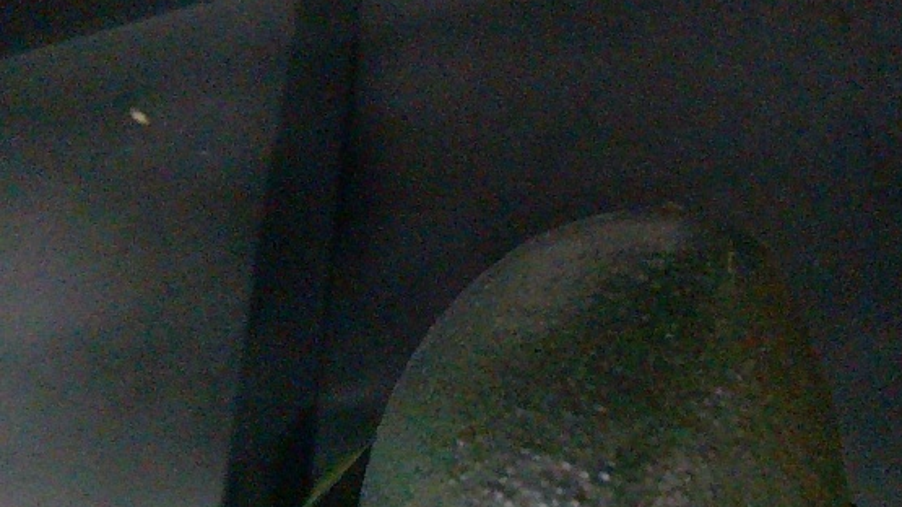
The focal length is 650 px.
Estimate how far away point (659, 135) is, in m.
0.420
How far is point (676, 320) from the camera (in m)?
0.062
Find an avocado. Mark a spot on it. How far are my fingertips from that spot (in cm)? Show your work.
Where the fingertips would meet: pixel (570, 455), depth ≈ 10.0 cm
Avocado: pixel (605, 506), depth ≈ 5.7 cm
Ahead = object depth - fingertip depth = 5.7 - 10.0 = -4.3 cm
Right of the fingertips ≈ 0.0 cm
Down from the fingertips ≈ -0.5 cm
Straight-line distance = √(ahead² + right² + down²) = √((-4.3)² + 0.0² + (-0.5)²) = 4.3 cm
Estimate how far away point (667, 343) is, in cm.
6.1
